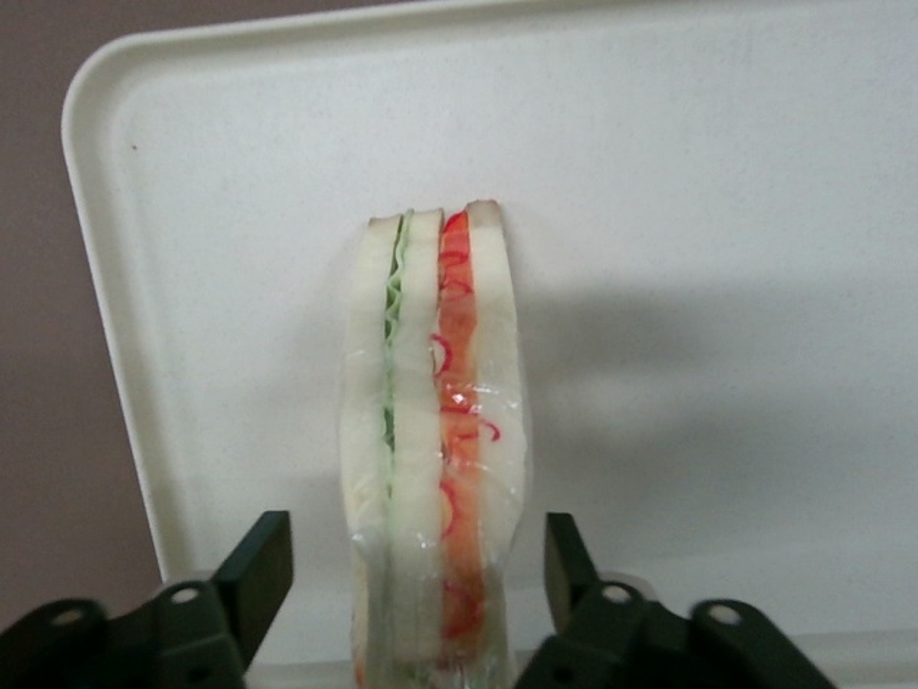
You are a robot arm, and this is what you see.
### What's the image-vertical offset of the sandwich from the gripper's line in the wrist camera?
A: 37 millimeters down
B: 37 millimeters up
B

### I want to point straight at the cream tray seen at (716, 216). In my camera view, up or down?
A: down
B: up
B

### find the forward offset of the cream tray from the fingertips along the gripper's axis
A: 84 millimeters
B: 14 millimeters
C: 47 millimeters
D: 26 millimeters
C

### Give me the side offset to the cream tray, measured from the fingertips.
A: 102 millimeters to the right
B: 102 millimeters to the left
A

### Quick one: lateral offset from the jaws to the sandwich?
4 millimeters to the right

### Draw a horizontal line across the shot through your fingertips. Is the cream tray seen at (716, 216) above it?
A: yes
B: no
A

